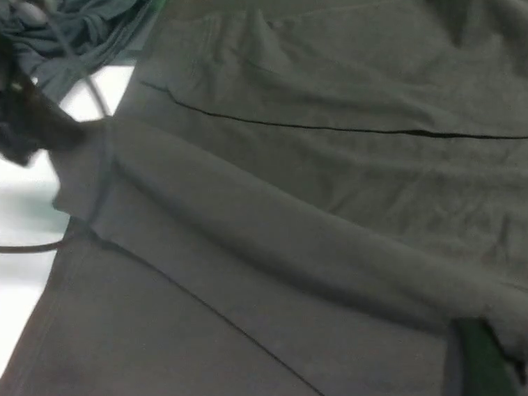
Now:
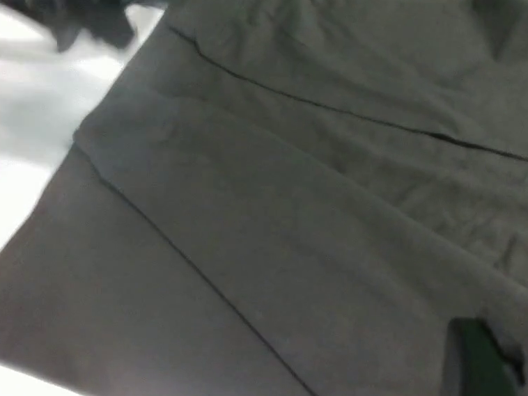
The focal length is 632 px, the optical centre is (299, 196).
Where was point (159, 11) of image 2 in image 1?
[128, 68]
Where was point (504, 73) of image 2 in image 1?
[468, 57]
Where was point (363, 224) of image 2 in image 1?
[359, 233]
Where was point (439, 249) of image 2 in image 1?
[437, 243]
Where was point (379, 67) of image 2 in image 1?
[347, 78]
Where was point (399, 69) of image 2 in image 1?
[366, 75]
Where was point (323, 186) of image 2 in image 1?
[314, 204]
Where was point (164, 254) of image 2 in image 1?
[176, 302]
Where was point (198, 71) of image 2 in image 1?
[176, 118]
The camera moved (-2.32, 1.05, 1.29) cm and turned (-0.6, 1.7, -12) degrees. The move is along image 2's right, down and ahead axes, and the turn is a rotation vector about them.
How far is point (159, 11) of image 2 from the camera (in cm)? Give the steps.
Match in image 1: (128, 68)
Lens distortion: small
With the camera's turn undone = (128, 68) rotated by (0.6, -1.7, 12) degrees = (139, 25)
Disparity in x = 139 - 159 = -20 px
Pixels from centre = 139 - 299 = -160 px
Depth = (focal length * move right - pixels from centre * move ahead) / disparity = (632 * (-2.32) - (-160) * 1.29) / (-20) = (-1466.24 - (-206.4)) / (-20) = -1259.84 / (-20) = 63.0 cm
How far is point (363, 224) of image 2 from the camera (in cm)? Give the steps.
Match in image 1: (359, 233)
Lens distortion: small
With the camera's turn undone = (359, 233) rotated by (0.6, -1.7, 12) degrees = (332, 236)
Disparity in x = 332 - 363 = -31 px
Pixels from centre = 332 - 299 = 33 px
Depth = (focal length * move right - pixels from centre * move ahead) / disparity = (632 * (-2.32) - 33 * 1.29) / (-31) = (-1466.24 - 42.57) / (-31) = -1508.81 / (-31) = 48.7 cm
